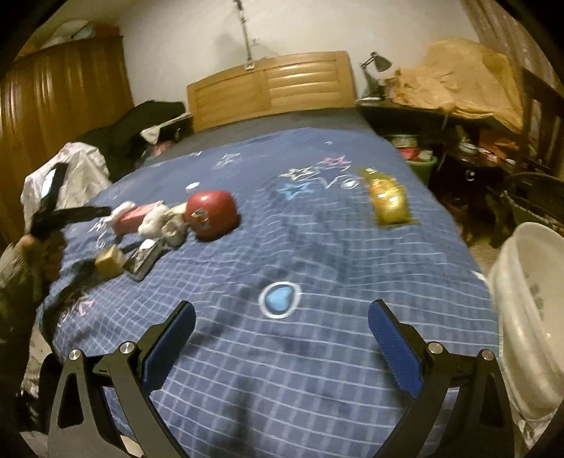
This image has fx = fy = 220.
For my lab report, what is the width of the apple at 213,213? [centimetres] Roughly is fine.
8 cm.

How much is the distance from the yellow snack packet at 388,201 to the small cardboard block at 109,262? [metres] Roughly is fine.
0.40 m.

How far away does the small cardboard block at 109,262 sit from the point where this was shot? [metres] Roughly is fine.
0.26 m.

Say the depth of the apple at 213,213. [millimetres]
278 mm.

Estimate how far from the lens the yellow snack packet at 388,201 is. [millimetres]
228 mm.

